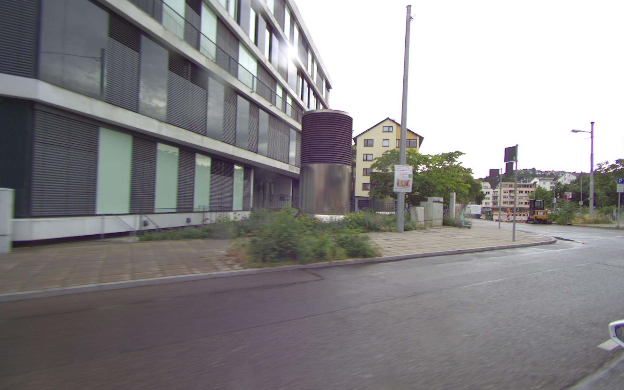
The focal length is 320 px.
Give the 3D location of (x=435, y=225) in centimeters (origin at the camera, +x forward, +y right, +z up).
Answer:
(1653, 627, -139)

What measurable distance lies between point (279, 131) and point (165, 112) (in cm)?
1180

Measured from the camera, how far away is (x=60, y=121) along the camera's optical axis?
373 inches

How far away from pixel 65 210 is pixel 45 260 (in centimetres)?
355

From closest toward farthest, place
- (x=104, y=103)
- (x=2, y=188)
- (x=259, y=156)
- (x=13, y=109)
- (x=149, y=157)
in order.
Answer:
(x=2, y=188) → (x=13, y=109) → (x=104, y=103) → (x=149, y=157) → (x=259, y=156)

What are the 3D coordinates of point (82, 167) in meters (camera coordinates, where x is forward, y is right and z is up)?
(10.20, -7.39, 0.93)

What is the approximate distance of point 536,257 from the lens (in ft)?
29.1

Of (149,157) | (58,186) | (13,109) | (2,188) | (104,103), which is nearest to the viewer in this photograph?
(2,188)

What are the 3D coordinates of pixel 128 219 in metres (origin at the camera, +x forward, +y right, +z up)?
(11.61, -6.75, -0.77)

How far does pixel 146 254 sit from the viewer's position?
7.57 meters

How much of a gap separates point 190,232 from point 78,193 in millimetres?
3598

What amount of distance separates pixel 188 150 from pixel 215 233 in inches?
252

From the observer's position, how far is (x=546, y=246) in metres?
11.3

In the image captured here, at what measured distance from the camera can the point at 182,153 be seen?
1506 centimetres

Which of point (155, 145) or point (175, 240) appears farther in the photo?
point (155, 145)

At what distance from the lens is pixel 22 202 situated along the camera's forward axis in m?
8.57

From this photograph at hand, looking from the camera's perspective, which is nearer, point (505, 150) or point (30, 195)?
point (30, 195)

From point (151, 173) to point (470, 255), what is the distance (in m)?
12.0

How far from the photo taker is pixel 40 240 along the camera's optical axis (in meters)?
9.01

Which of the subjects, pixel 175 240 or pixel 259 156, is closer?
pixel 175 240

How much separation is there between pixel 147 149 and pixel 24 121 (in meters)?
4.41

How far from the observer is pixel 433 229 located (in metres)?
14.9

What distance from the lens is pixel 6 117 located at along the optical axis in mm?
8372
